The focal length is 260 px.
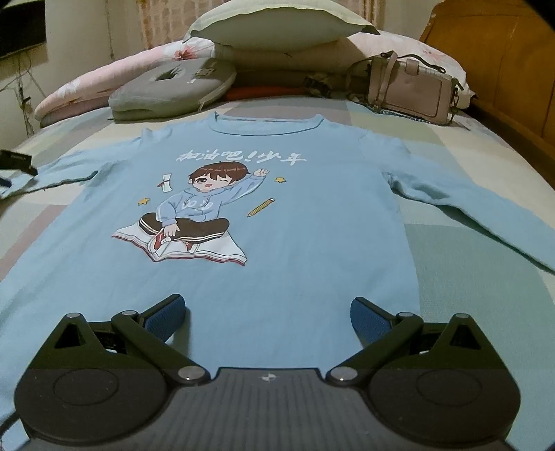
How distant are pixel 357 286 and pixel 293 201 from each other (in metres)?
0.100

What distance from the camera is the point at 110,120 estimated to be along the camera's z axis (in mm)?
569

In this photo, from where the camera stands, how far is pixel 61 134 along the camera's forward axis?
595mm

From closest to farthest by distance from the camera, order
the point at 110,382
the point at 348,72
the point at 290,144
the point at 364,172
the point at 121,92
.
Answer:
the point at 110,382 < the point at 364,172 < the point at 290,144 < the point at 121,92 < the point at 348,72

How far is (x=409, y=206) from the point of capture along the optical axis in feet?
0.709

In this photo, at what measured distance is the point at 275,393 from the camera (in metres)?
0.052

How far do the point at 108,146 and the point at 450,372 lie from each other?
21.06 inches

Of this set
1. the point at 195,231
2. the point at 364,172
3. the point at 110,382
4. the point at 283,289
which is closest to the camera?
the point at 110,382

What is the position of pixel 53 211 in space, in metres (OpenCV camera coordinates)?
(-0.285, -0.037, 0.254)

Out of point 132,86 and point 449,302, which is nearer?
point 449,302

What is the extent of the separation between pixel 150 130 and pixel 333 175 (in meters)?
0.350

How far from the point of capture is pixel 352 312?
133 mm

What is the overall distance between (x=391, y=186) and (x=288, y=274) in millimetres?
154

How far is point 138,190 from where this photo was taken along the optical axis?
10.21 inches

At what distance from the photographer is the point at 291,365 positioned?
121 millimetres

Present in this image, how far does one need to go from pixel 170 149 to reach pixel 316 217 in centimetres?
25.4

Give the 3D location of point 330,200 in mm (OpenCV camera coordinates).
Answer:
(55, -35, 226)

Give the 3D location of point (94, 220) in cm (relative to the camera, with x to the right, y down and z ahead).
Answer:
(-18.0, -1.9, 22.3)

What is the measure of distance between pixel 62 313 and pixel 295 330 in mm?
167

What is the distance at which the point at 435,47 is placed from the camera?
0.826 m

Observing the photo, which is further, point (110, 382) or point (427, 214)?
point (427, 214)

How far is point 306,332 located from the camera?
13.5cm

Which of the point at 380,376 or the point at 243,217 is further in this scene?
the point at 243,217
